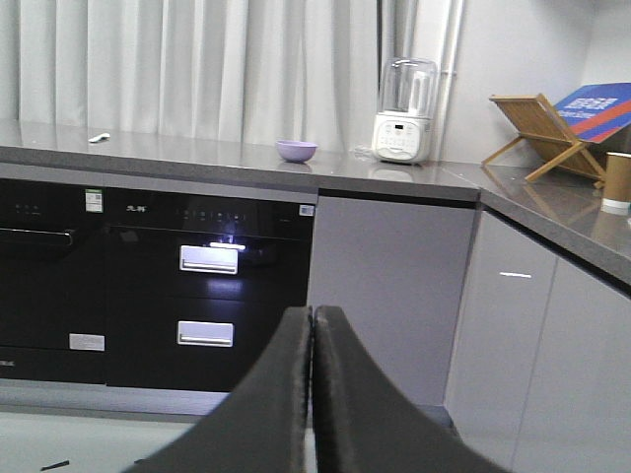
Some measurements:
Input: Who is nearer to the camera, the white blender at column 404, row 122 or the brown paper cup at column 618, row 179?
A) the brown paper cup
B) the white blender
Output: A
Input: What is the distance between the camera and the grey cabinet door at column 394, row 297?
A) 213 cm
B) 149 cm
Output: B
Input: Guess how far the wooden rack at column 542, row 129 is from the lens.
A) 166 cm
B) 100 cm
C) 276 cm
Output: A
